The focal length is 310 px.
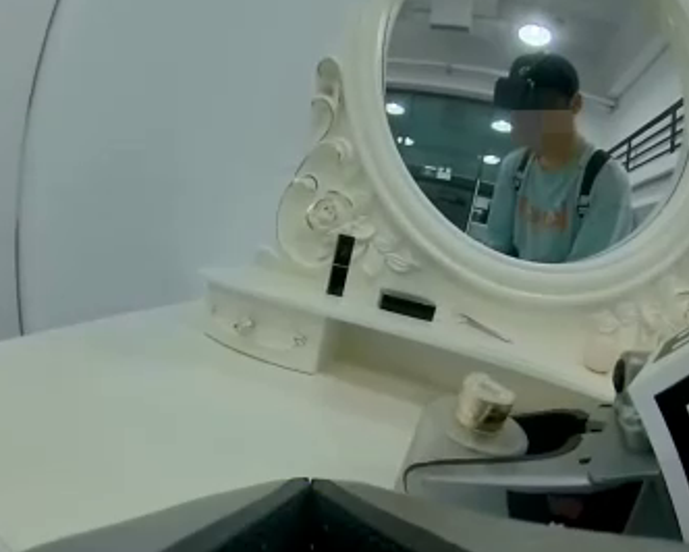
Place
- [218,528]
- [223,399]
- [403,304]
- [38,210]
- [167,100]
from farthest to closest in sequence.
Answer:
[38,210] > [167,100] > [403,304] > [223,399] > [218,528]

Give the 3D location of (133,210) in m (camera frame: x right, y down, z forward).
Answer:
(-0.477, -0.166, 0.633)

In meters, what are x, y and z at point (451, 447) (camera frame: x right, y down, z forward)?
(0.061, 0.091, 0.152)

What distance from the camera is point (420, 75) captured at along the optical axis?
16.98 inches

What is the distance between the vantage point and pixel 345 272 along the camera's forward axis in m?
0.37

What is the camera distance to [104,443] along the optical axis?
6.58 inches

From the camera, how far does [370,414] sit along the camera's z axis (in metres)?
0.30

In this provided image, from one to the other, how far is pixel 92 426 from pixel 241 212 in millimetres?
428

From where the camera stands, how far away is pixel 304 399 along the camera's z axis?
0.972 ft

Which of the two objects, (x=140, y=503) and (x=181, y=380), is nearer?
(x=140, y=503)

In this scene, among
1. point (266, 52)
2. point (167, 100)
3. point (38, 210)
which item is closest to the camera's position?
point (266, 52)

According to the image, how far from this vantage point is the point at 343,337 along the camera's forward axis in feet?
1.37

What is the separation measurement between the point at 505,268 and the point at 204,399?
1.216ft

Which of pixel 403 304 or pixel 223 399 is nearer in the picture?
pixel 223 399

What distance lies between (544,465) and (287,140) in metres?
0.53

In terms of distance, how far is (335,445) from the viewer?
0.24 meters

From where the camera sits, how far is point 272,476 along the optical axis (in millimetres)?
187

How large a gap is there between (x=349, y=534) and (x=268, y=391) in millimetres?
245

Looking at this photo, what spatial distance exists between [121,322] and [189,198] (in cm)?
30.4

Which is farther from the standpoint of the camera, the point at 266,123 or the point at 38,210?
the point at 38,210

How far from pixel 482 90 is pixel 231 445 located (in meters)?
0.53

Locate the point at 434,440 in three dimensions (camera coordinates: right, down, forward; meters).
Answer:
(0.053, 0.092, 0.161)

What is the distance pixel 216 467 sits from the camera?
181mm
